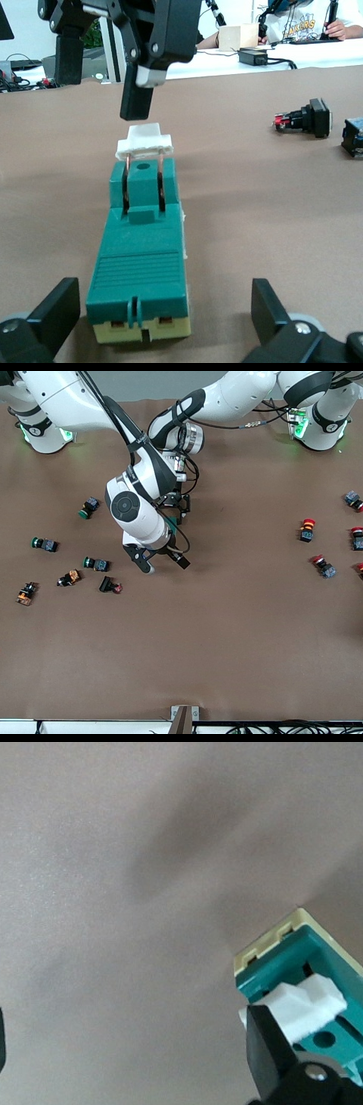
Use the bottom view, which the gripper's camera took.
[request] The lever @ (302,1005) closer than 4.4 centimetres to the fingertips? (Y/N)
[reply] N
